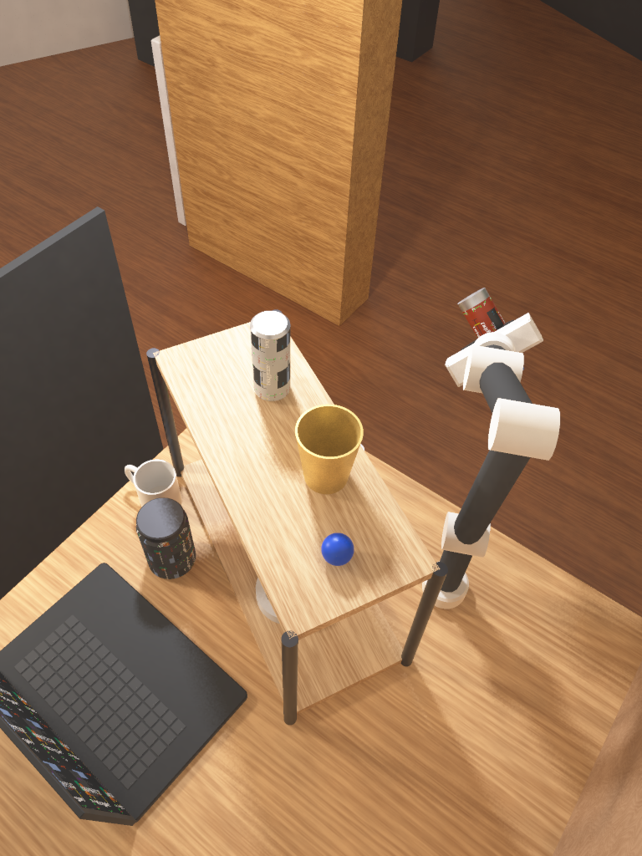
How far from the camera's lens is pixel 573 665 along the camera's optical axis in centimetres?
113.9

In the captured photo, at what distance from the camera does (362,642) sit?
44.63 inches

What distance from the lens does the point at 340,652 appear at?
112.3 cm

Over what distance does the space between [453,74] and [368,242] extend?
5.796 ft

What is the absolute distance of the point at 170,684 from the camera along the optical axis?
1.090 m

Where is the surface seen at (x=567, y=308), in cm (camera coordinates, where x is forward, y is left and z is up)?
(254.8, -87.9, 42.5)

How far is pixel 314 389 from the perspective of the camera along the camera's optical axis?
3.423 feet

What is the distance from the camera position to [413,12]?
3.429m

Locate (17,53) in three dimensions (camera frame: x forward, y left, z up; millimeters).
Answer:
(3449, 1464, 1807)

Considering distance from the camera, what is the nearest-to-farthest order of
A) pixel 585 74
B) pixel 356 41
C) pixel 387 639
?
pixel 387 639 → pixel 356 41 → pixel 585 74

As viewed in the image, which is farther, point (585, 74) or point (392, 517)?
point (585, 74)

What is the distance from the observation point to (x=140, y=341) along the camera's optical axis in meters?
2.384

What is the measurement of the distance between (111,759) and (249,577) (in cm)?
33.6

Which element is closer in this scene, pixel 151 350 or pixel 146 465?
pixel 151 350

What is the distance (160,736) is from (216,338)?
59.5cm

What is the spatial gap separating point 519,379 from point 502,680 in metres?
0.534

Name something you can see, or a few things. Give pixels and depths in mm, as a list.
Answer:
- cup [330, 440]: 941 mm
- mug [154, 481]: 1295 mm

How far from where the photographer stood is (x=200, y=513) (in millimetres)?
1265
